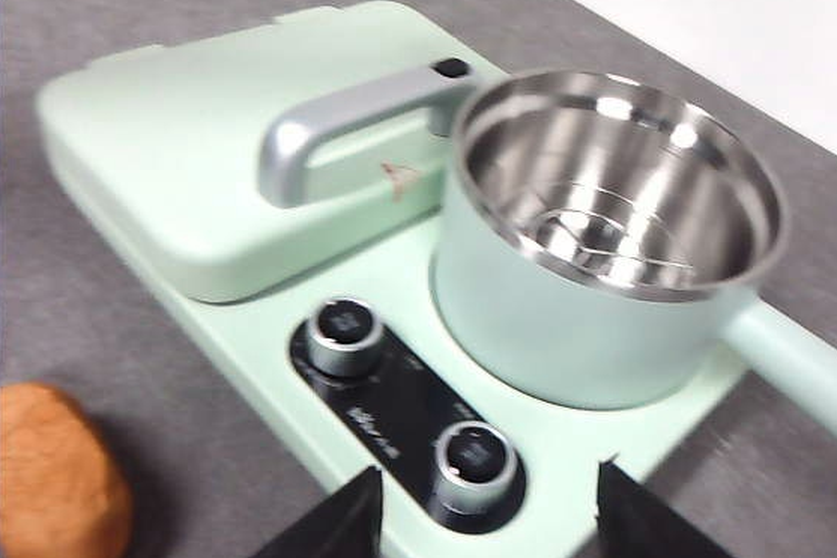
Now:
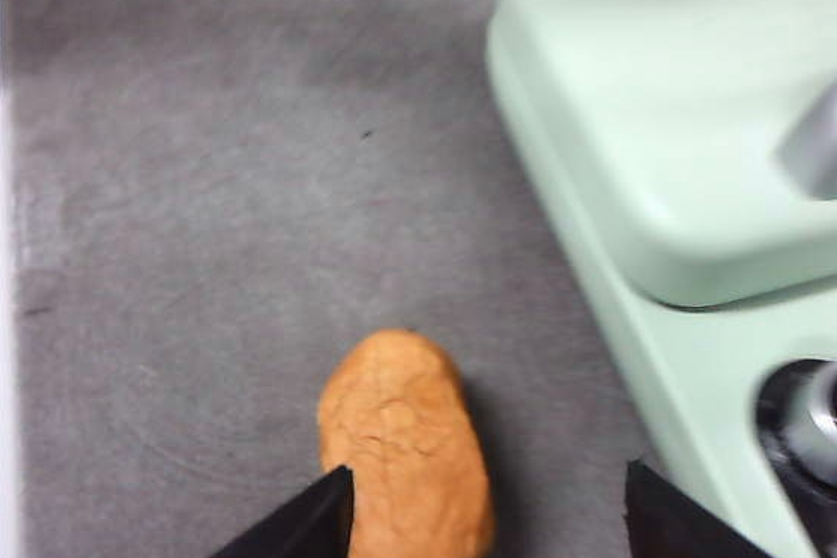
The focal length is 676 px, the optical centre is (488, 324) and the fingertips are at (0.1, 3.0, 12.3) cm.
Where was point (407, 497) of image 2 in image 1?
[40, 486]
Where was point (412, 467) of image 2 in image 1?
[40, 466]
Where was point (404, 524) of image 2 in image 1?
[42, 503]
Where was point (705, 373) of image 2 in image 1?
[254, 339]
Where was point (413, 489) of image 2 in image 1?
[44, 479]
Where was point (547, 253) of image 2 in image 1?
[151, 305]
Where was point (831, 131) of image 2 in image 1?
[276, 162]
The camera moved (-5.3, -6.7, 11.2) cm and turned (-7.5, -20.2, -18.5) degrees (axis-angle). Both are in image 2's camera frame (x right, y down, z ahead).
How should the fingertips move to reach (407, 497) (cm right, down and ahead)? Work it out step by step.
Same point in image 1: (40, 486)
Lens distortion: small
Without the rotation = (40, 486) rotated by (7.5, 20.2, 18.5) degrees = (318, 287)
Parallax in y = 287 - 497 = -210 px
Pixels from centre = 287 - 324 = -37 px
Depth = (focal length * move down - pixels from centre * move ahead) / parallax = (676 * (-6.7) - (-37) * 11.2) / (-210) = (-4529.2 - (-414.4)) / (-210) = -4114.8 / (-210) = 19.6 cm
Right of the camera = (x - centre x) * depth / focal length = (407 - 488) * 19.6 / 676 = -2.3 cm
Down from the camera = (y - centre y) * depth / focal length = (497 - 324) * 19.6 / 676 = 5.0 cm
From the fingertips = (right, down, depth) - fingertips = (-2.3, 5.0, 19.6) - (0.1, 3.0, 12.3) = (-2.4, 2.0, 7.3) cm
If I closed now, would that point be between the fingertips? no
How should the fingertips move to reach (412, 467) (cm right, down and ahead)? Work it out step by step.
Same point in image 1: (40, 466)
Lens distortion: small
Without the rotation = (40, 466) rotated by (7.5, 20.2, 18.5) degrees = (322, 271)
Parallax in y = 271 - 467 = -196 px
Pixels from centre = 271 - 324 = -53 px
Depth = (focal length * move down - pixels from centre * move ahead) / parallax = (676 * (-6.7) - (-53) * 11.2) / (-196) = (-4529.2 - (-593.6)) / (-196) = -3935.6 / (-196) = 20.1 cm
Right of the camera = (x - centre x) * depth / focal length = (412 - 488) * 20.1 / 676 = -2.3 cm
Down from the camera = (y - centre y) * depth / focal length = (467 - 324) * 20.1 / 676 = 4.3 cm
From the fingertips = (right, down, depth) - fingertips = (-2.3, 4.3, 20.1) - (0.1, 3.0, 12.3) = (-2.4, 1.3, 7.8) cm
If I closed now, would that point be between the fingertips? no
